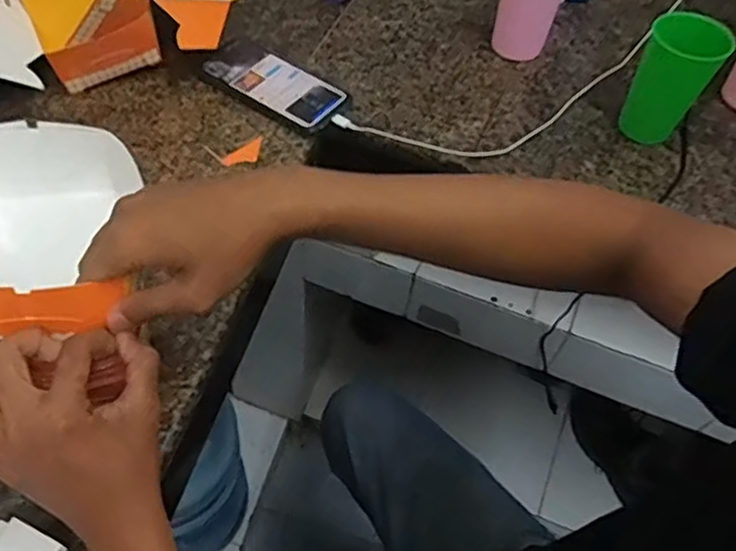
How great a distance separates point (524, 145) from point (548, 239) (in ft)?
1.033

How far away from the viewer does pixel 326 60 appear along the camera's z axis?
78.4cm

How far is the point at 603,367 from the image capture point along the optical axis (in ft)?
2.763

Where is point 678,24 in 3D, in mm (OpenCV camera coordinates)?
(284, -230, 664)

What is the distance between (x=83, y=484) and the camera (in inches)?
14.18

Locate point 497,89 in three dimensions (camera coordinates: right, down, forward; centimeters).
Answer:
(14.2, -20.5, 77.4)

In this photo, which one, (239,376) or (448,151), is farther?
(239,376)

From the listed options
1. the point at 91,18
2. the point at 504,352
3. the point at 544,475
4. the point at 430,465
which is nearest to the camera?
the point at 91,18

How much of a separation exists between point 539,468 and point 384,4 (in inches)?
34.14

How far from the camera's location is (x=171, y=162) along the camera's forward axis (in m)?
0.670

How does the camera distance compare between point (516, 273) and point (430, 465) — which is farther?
point (430, 465)

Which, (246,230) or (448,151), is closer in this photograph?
(246,230)

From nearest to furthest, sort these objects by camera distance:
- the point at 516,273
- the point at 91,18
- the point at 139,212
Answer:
1. the point at 139,212
2. the point at 516,273
3. the point at 91,18

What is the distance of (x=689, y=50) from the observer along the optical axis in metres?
0.644

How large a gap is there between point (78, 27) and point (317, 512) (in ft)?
3.144

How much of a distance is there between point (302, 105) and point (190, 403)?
0.356m

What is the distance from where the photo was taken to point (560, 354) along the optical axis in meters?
0.864

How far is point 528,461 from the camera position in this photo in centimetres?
127.6

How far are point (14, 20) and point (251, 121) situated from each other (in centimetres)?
26.3

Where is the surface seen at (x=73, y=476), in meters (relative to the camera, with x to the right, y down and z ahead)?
(-0.168, 0.114, 0.359)

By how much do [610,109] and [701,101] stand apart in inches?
3.85

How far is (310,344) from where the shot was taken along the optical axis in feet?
4.136

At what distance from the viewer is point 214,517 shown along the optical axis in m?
1.151
